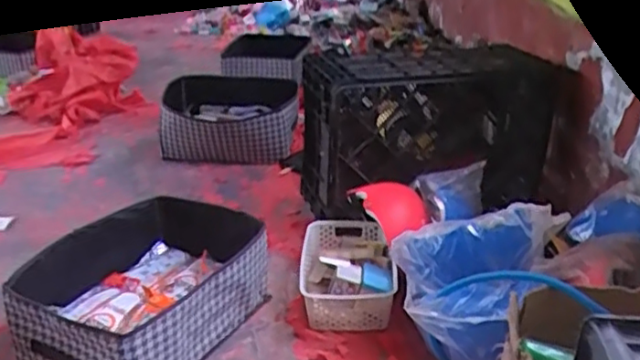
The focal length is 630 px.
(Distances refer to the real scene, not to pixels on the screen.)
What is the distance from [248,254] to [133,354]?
28.7 centimetres

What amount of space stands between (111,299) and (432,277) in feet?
2.052

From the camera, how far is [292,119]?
1.893m

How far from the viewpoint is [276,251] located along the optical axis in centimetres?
147.1

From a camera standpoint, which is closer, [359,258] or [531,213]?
[531,213]

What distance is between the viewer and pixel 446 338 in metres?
1.056

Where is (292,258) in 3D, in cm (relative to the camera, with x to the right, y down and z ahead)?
(-6.5, 18.2, 147.7)

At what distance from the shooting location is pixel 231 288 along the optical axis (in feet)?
3.876

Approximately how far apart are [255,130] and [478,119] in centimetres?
62.3

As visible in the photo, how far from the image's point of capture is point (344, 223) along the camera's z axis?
1470 millimetres

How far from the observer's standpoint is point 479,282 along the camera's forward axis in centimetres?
103.3

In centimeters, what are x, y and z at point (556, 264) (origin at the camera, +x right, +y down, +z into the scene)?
(40.4, 14.5, 108.5)

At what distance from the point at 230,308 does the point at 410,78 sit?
0.655 m

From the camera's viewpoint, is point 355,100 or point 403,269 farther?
point 355,100

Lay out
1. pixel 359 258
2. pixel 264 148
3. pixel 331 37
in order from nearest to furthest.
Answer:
1. pixel 359 258
2. pixel 264 148
3. pixel 331 37

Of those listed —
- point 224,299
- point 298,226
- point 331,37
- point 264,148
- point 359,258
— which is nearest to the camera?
point 224,299

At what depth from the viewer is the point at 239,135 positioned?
1816 mm

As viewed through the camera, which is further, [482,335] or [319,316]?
[319,316]

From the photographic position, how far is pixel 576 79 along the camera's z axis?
1.622m

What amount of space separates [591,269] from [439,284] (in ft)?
0.826

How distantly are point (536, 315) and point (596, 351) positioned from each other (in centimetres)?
40.7

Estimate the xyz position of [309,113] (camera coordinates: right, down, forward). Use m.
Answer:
(-0.025, -0.160, 1.534)

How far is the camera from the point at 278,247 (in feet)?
4.879
